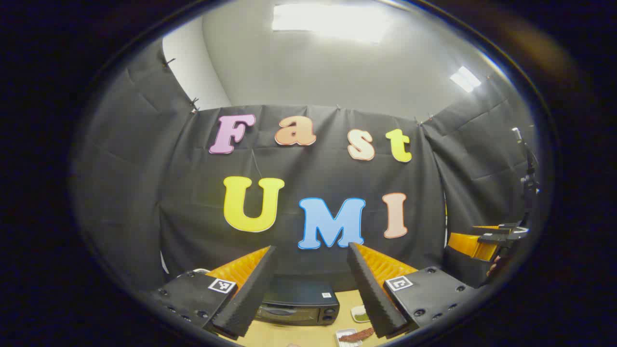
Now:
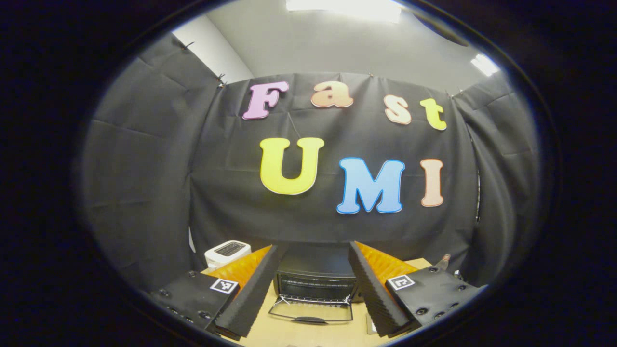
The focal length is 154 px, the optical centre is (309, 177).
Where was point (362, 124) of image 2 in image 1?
[324, 162]
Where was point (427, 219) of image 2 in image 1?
[391, 249]
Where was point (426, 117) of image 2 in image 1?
[391, 150]
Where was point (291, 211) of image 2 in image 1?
[254, 248]
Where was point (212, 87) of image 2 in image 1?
[184, 113]
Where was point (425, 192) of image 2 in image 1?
[388, 224]
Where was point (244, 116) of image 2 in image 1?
[210, 150]
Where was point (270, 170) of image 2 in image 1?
[232, 208]
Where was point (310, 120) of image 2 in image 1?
[273, 158]
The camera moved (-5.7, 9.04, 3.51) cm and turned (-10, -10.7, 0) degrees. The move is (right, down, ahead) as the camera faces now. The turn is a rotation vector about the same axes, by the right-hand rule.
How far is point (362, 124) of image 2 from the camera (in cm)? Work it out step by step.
In image 1: (324, 162)
Lens distortion: too large to triangulate
Depth ≈ 78.0 cm
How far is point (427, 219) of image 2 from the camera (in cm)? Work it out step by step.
In image 1: (391, 249)
Lens distortion: too large to triangulate
Depth ≈ 67.2 cm
